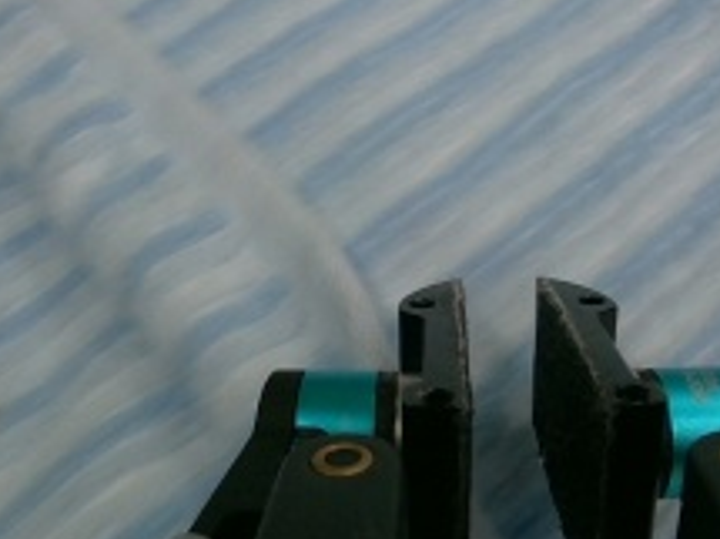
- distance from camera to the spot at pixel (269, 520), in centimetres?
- 6.0 cm
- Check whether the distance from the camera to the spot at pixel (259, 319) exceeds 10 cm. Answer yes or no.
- yes
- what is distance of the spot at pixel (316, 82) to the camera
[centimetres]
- 17.2 cm
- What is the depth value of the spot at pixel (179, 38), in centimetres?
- 18.7 cm
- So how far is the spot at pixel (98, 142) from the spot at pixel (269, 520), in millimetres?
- 133 mm
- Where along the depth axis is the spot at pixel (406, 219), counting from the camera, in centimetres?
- 14.6 cm
